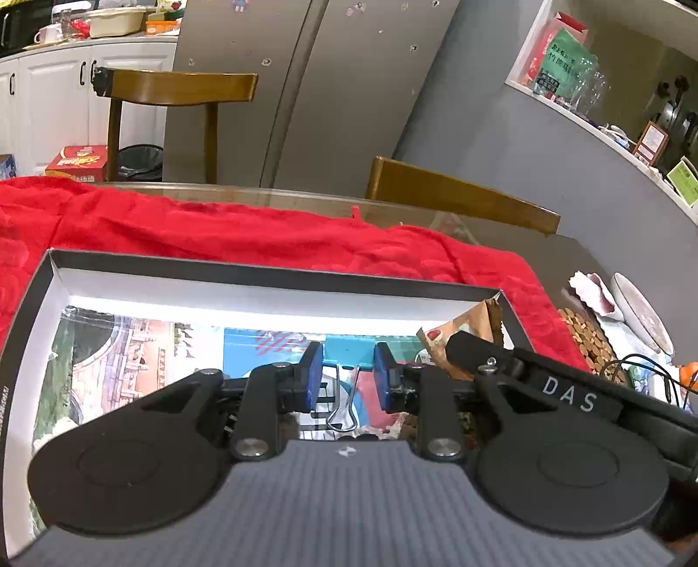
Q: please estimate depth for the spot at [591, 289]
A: 43.8 cm
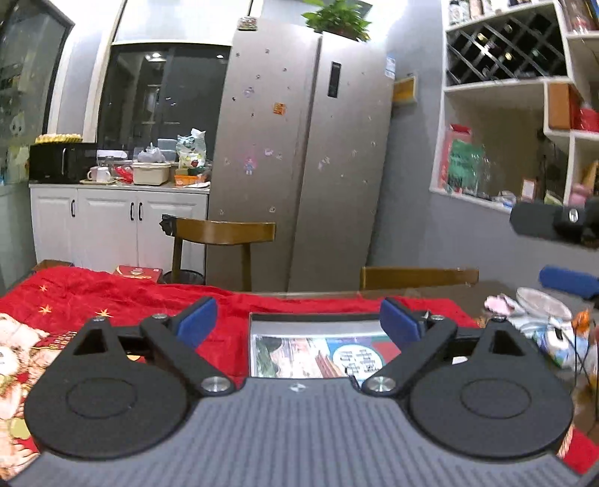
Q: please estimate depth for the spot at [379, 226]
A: 166.6 cm
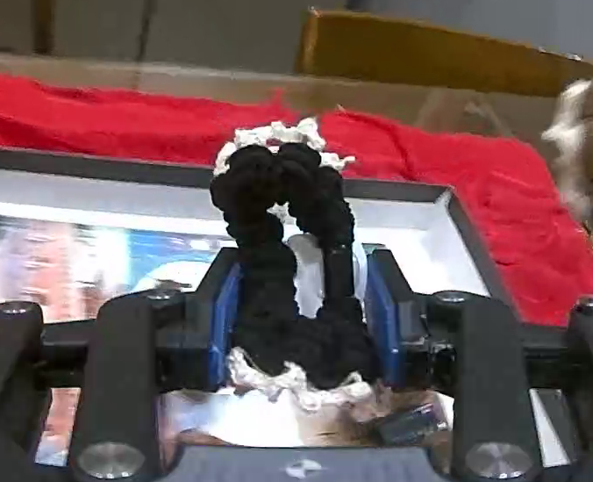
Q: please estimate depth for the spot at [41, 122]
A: 39.7 cm
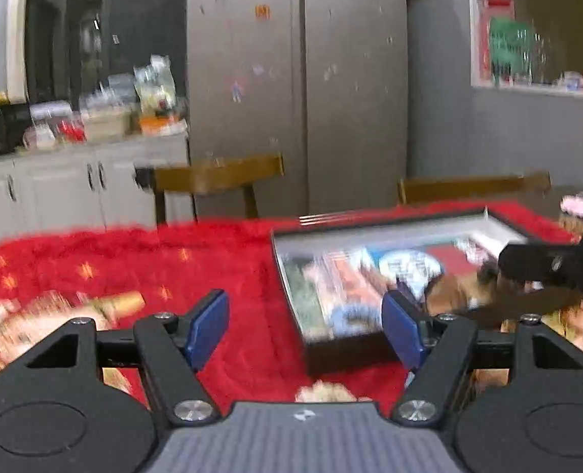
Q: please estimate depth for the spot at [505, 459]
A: 4.4 cm
